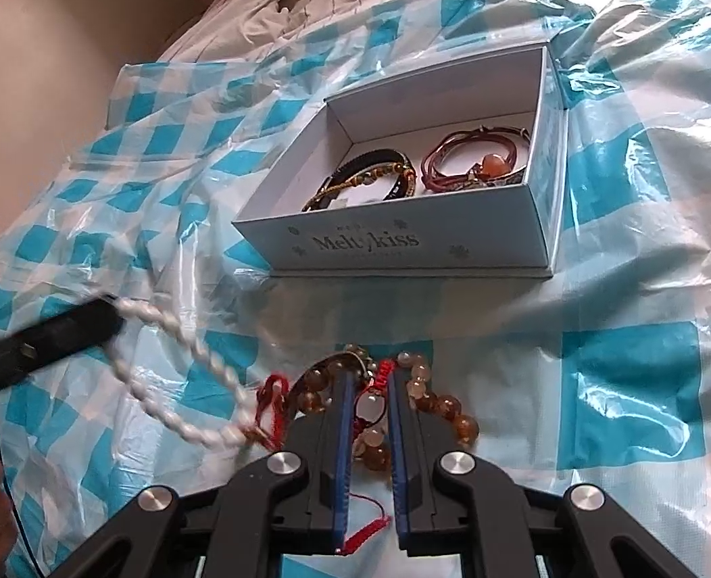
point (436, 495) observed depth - 3 inches.
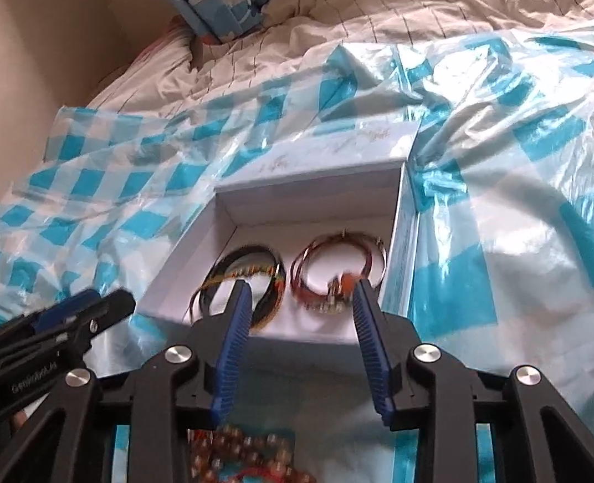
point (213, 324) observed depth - 4 inches.
